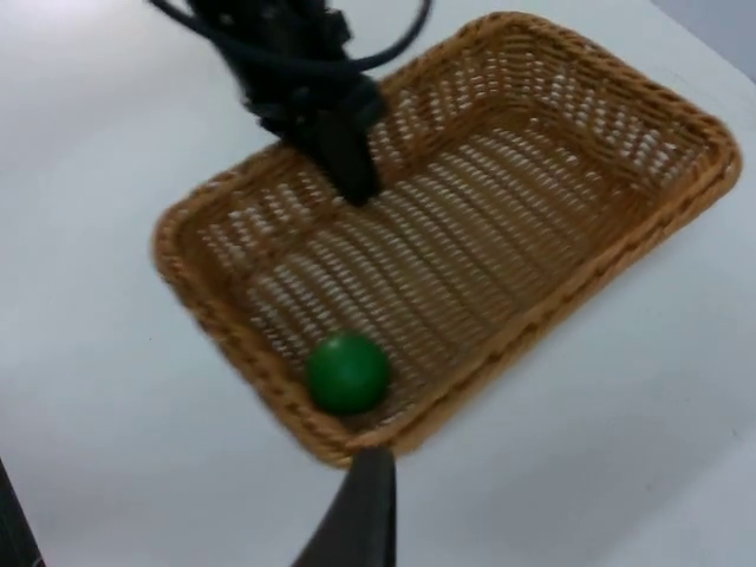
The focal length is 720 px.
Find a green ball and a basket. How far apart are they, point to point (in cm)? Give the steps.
Green ball: at (347, 372), depth ≈ 44.8 cm
Basket: at (660, 212), depth ≈ 43.0 cm
Gap in the image plane ≈ 21.1 cm
Depth gap = 44.8 - 43.0 = 1.8 cm
Total distance = √(gap in the image plane² + depth gap²) = √(21.1² + 1.8²) = 21.2 cm
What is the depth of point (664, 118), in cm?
50.2
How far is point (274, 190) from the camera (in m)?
0.50
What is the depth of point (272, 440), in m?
0.48
